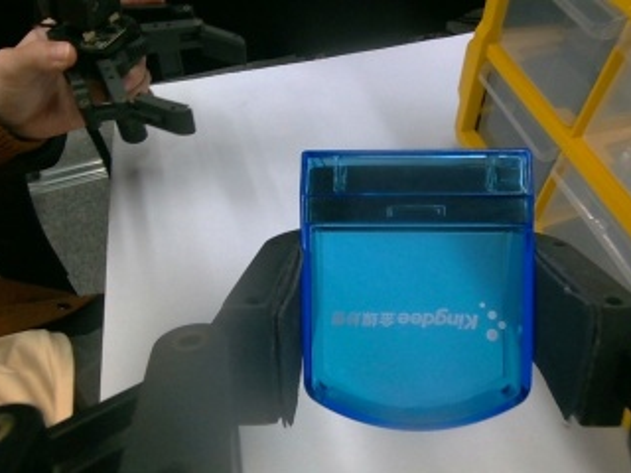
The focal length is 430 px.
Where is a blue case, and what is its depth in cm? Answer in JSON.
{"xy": [419, 215], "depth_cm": 8.2}
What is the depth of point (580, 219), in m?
0.312
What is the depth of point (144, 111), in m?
0.299
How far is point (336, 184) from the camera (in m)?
0.080
